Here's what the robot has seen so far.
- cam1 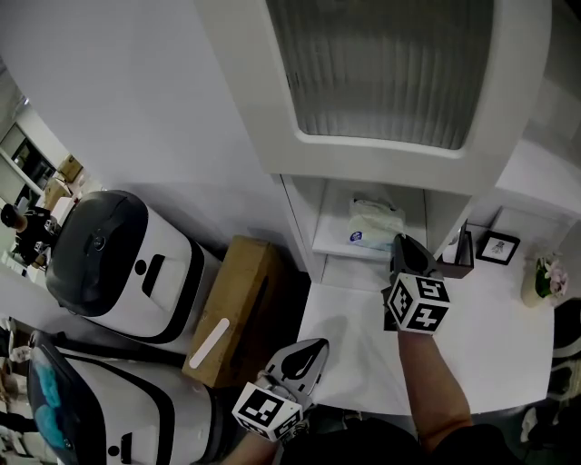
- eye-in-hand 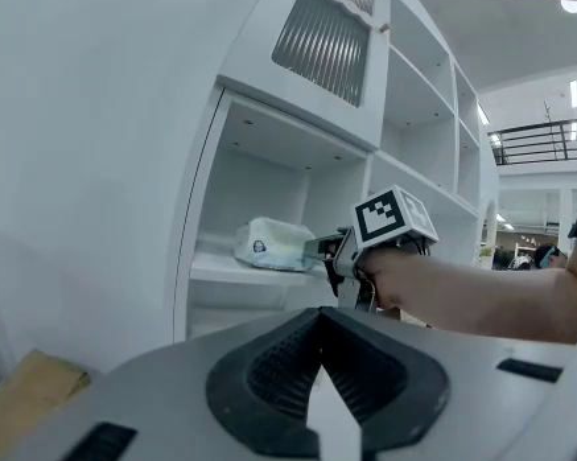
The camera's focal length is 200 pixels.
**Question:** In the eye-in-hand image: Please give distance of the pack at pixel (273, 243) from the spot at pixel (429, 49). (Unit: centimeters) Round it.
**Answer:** 95 cm

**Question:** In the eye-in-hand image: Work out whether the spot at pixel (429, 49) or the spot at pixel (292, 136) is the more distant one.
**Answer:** the spot at pixel (429, 49)

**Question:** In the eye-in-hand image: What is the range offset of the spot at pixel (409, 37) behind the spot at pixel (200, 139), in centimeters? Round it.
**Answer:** 23 cm

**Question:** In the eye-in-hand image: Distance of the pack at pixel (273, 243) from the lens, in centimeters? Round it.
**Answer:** 32 cm

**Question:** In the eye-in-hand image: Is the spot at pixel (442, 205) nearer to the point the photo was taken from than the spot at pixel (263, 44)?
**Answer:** no

